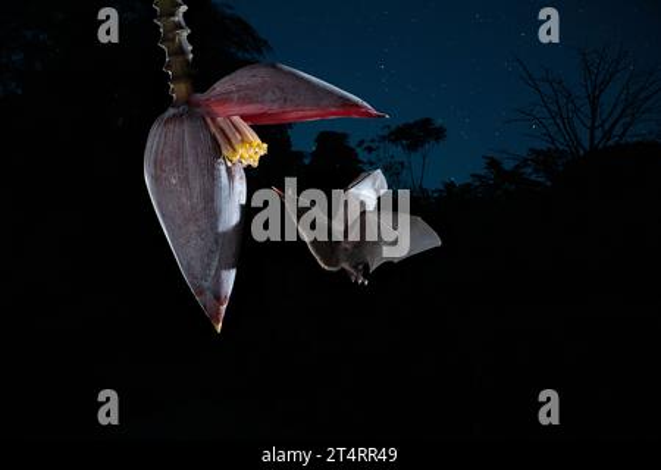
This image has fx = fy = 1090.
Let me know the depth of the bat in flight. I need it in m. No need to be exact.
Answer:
0.82 m.
